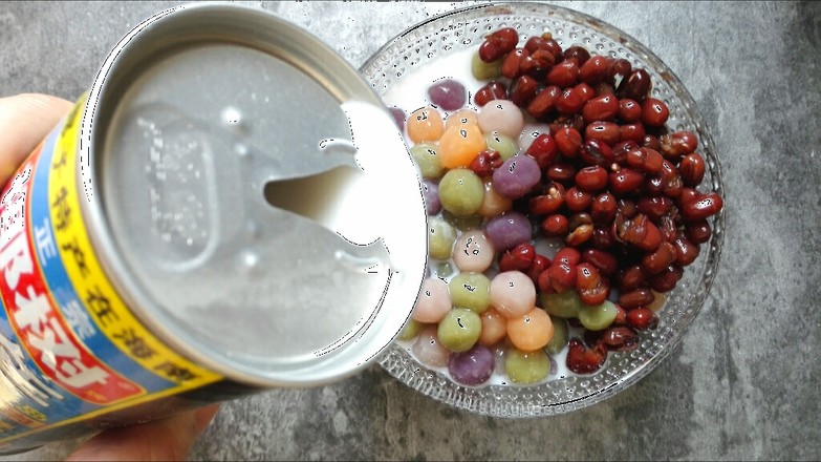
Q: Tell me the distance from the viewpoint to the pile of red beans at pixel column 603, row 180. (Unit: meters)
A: 0.423 m
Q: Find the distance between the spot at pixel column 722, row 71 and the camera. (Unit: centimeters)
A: 51.8 cm
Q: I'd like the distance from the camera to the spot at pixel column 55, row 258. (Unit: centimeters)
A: 25.9 cm
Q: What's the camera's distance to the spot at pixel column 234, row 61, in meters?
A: 0.284 m
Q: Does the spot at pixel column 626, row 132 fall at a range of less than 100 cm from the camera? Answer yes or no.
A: yes
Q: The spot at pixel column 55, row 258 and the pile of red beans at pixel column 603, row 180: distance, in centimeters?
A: 22.4 cm
